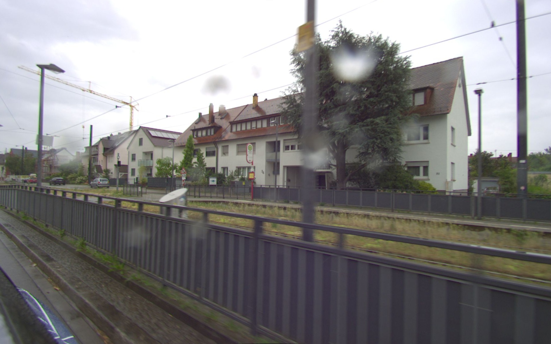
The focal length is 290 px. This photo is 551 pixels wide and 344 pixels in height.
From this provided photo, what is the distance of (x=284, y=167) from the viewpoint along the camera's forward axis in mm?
31058

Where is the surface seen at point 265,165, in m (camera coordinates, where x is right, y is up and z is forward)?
(-0.63, 0.59, 32.69)

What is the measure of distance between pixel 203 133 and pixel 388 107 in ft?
93.2

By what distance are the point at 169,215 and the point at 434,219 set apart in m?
9.88

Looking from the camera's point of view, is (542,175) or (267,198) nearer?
(267,198)

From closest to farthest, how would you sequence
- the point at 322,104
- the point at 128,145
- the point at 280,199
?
the point at 322,104, the point at 280,199, the point at 128,145

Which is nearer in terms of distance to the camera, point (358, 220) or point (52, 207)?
point (52, 207)

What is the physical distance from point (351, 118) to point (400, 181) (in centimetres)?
571

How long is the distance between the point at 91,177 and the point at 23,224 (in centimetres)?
5942

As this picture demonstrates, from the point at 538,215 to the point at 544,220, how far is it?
0.24 meters

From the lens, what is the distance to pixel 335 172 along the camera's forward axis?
26.9 meters

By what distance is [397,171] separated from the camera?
20753 millimetres

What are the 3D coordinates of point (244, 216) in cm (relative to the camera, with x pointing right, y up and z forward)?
(-108, -179, 1169)

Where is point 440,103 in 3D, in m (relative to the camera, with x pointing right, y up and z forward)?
(12.72, 4.96, 21.55)

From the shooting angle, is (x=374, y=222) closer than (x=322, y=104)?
No

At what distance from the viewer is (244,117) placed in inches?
1543

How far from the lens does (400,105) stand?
19446 millimetres

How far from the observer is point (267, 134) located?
105 feet

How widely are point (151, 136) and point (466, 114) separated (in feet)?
158

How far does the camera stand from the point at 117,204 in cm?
1663

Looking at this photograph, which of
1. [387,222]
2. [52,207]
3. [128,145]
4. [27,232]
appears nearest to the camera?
[52,207]

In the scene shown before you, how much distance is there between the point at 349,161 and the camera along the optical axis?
25.9 meters

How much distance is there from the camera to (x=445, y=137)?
21.0 meters
